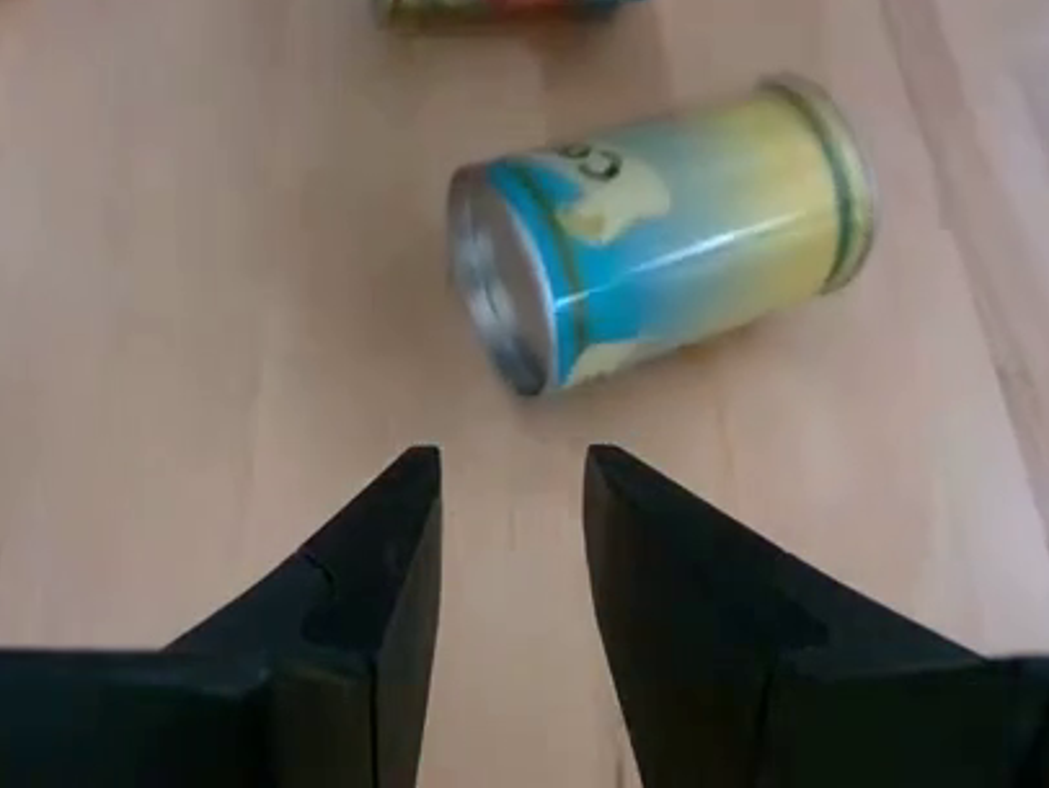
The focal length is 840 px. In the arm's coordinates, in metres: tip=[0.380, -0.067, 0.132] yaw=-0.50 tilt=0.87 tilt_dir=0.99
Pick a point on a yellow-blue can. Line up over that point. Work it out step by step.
Yellow-blue can: at (662, 228)
Spot straight below the gripper: (422, 646)
Error right in the picture ≈ 0.054 m
Error up in the picture ≈ 0.090 m
Picture right, in the arm's axes = (cos(yaw), sin(yaw)) = (cos(-0.50), sin(-0.50)) = (0.878, -0.479)
Picture up, in the arm's axes = (-sin(yaw), cos(yaw)) = (0.479, 0.878)
Move = error right · picture right + error up · picture up = 0.054 · (0.878, -0.479) + 0.090 · (0.479, 0.878) = (0.091, 0.053) m
New position = tip + move = (0.380, -0.067) + (0.091, 0.053) = (0.471, -0.014) m
Length of the move = √(0.091² + 0.053²) = 0.105 m
Already lined up (within 0.02 m)? 0.105 ≥ 0.02, so no
